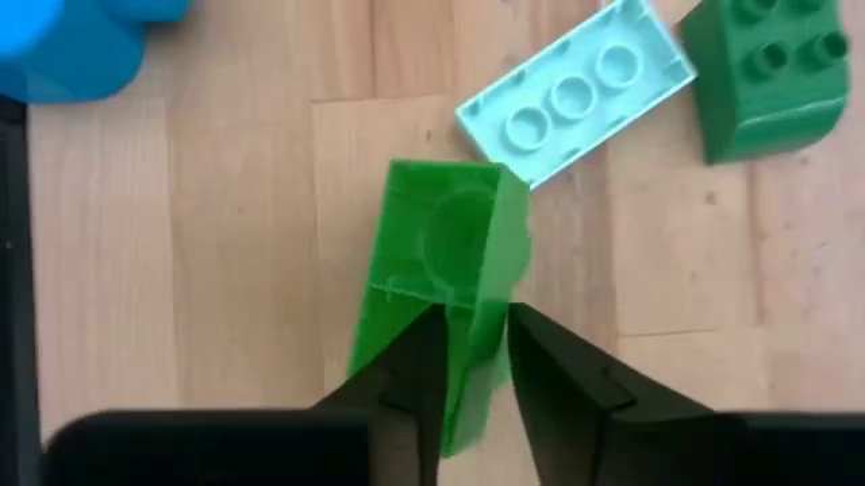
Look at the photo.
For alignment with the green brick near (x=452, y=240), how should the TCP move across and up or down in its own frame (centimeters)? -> 0.6 centimetres to the left, 2.1 centimetres up.
